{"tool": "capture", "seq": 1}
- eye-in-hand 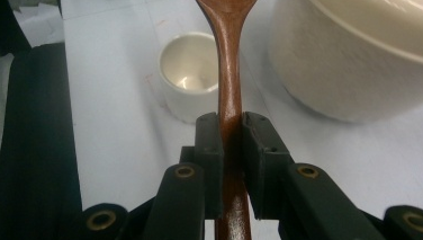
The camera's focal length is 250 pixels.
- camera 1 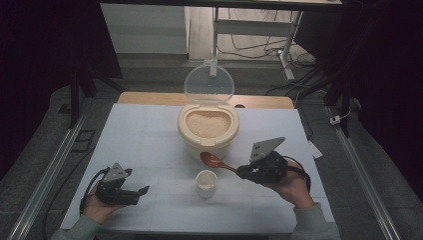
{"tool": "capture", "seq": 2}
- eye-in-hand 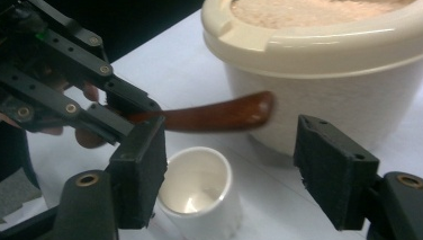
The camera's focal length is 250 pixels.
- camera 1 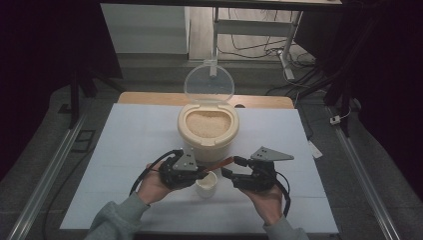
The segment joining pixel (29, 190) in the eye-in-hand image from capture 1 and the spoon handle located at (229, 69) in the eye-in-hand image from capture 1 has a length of 12.1 inches.
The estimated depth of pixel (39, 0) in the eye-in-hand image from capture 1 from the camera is 39.1 inches.
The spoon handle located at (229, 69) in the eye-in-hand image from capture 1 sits 4.0 inches from the camera.
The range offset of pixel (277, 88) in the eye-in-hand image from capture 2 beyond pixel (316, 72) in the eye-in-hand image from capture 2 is 1.2 inches.
